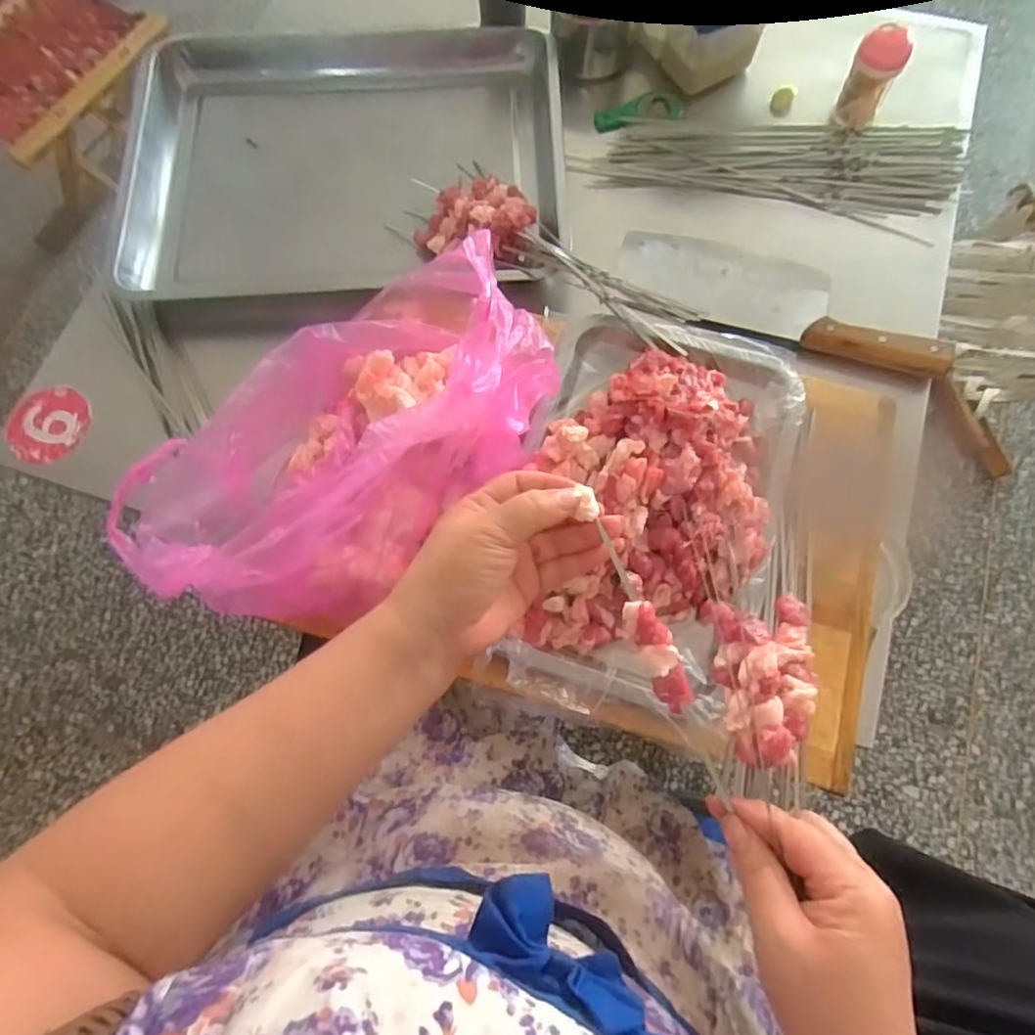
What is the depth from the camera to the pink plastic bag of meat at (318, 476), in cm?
47.0
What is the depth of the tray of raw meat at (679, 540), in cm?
50.4
